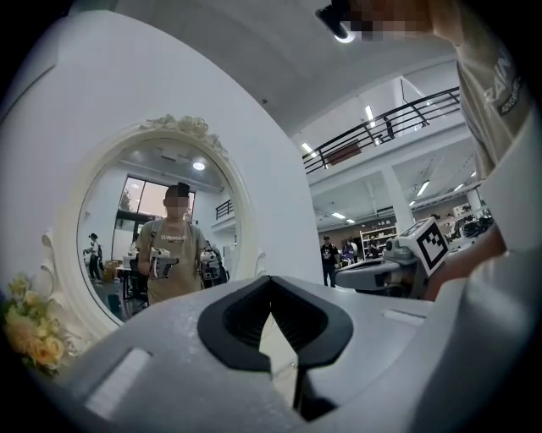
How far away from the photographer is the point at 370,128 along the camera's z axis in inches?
87.77

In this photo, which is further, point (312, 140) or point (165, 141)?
point (312, 140)

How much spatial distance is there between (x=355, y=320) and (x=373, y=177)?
132.64 inches

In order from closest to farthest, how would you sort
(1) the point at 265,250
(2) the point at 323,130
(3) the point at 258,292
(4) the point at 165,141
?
1. (3) the point at 258,292
2. (4) the point at 165,141
3. (1) the point at 265,250
4. (2) the point at 323,130

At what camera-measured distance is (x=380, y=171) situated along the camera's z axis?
2.11 meters

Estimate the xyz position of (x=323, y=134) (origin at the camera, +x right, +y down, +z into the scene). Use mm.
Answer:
(1611, -2500, 3386)

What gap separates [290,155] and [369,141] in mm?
2796

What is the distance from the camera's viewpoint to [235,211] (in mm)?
472

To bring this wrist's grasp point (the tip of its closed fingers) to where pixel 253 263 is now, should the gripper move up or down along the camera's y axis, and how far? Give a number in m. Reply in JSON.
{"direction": "down", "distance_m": 0.117}

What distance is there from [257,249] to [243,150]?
0.46m

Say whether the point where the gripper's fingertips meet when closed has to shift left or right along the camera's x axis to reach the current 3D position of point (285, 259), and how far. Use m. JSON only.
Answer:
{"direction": "right", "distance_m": 0.065}

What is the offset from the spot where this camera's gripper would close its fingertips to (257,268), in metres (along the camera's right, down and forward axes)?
(-0.054, 0.140, 0.329)

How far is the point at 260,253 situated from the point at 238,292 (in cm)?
40.0

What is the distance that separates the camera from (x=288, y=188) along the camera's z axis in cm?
81.2

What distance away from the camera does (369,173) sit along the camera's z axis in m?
2.23

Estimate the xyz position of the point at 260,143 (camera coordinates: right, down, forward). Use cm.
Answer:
(-6.2, -43.1, 70.5)

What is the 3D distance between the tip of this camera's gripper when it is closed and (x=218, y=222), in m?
0.38

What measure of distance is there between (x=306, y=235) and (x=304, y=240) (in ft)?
0.20

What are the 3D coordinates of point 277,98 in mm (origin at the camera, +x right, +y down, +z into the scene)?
(182, -3216, 2788)

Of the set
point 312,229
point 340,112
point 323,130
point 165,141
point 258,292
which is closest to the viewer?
point 258,292

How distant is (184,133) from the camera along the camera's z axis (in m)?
0.34

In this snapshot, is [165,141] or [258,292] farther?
[165,141]

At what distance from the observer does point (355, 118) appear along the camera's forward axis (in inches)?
109.76

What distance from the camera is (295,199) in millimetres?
839

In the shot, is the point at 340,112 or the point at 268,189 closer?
the point at 268,189

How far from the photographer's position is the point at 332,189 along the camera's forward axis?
2.96 meters

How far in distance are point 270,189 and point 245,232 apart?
0.29m
